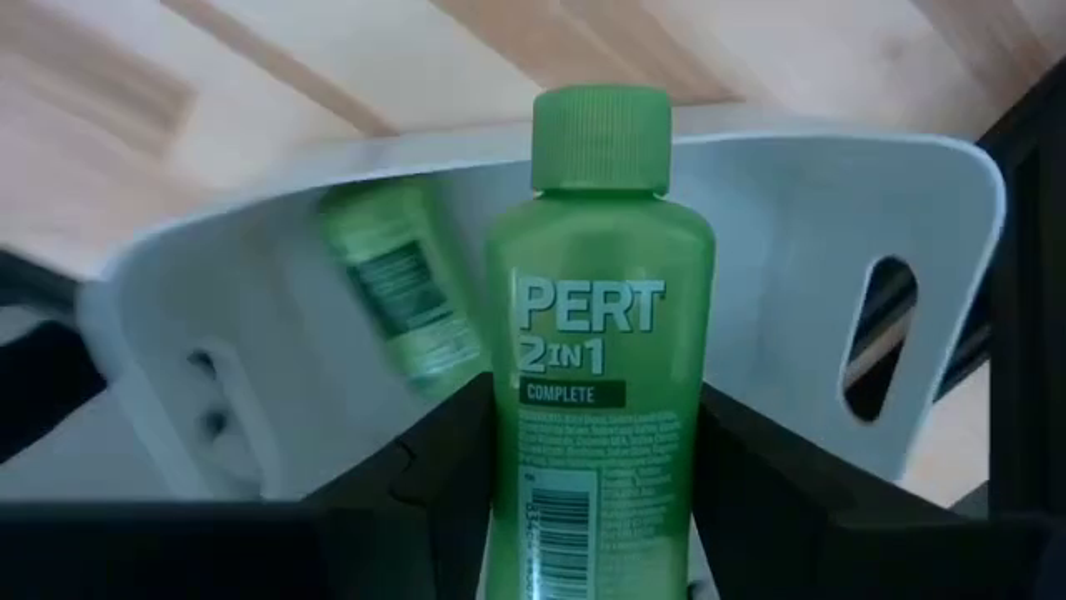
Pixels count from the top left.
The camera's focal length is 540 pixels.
<question>If the items were listed from top to bottom as they appear in the image, would the cap located at (602, 124) come before the green bottle located at (602, 250)?</question>
<answer>Yes.</answer>
<question>Reading the photo row by row from the top, which of the green bottle located at (602, 250) or the cap located at (602, 124) would you reach first?</question>
<answer>The cap.</answer>
